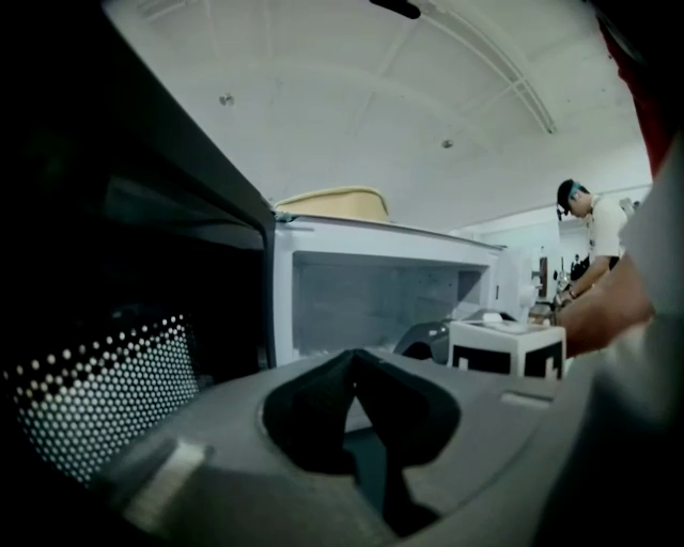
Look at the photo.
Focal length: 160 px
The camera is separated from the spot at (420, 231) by 17cm.
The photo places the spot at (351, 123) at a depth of 227cm.
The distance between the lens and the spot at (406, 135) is 236cm.
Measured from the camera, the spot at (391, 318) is 45cm away.
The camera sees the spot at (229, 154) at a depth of 241cm.
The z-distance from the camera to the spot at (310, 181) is 379cm.
